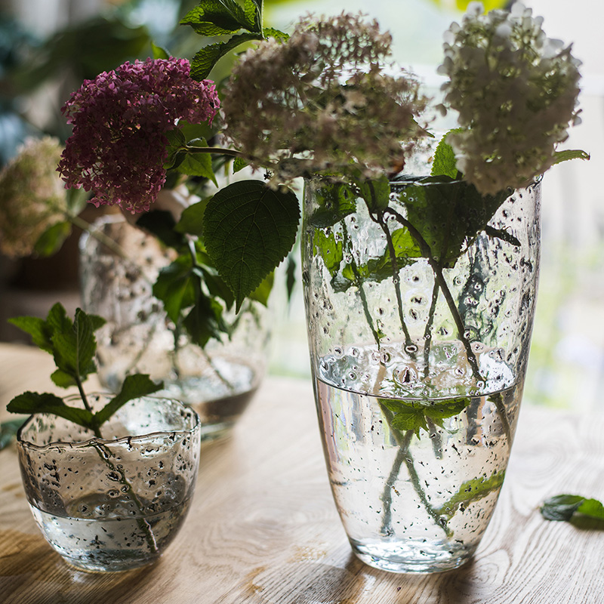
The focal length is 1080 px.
How much length does the glass vase rim at (115,440) have (cm)?
Answer:
12.2
How much length does the pink hydrangea bloom at (130,129) have (cm)?
Answer:
10.1
How much length does the tall glass vase at (417,358) have (cm)?
Answer:
24.6
To pick up the mint sprig, how wide is it across (cm)?
Answer:
9.2
i wonder if the dried hydrangea flower head at (322,102) is wider than 8.1 cm
Answer:
Yes
